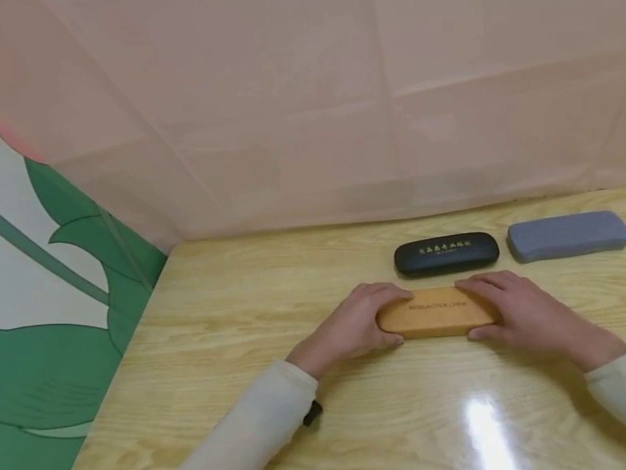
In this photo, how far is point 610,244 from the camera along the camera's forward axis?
49.7cm

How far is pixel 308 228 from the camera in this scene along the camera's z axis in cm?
72.6

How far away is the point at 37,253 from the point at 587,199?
0.827 metres

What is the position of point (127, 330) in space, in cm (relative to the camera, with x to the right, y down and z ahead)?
(-29.5, 17.0, 66.0)

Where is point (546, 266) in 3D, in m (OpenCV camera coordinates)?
(0.349, 0.053, 0.537)

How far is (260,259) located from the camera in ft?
2.324

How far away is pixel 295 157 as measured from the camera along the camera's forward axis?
564mm

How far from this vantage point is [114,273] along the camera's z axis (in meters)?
0.651

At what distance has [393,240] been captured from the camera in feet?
2.123

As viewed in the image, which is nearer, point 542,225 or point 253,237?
point 542,225

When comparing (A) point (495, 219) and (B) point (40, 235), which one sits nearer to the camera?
(B) point (40, 235)

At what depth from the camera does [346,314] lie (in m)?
0.456

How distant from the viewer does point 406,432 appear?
445mm

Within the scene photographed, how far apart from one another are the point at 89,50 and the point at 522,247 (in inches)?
24.60

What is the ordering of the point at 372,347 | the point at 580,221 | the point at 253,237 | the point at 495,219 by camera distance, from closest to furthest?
the point at 372,347, the point at 580,221, the point at 495,219, the point at 253,237

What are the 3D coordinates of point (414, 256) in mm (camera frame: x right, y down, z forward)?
(158, 37, 577)

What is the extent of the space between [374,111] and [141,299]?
52.8 centimetres

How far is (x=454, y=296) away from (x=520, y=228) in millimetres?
170

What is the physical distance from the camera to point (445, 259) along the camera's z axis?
0.555m

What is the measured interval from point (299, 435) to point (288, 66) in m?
0.493

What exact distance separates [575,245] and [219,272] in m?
0.583

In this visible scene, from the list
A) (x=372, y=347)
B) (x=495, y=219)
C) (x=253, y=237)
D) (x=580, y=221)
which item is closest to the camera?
(x=372, y=347)

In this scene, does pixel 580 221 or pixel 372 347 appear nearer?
pixel 372 347
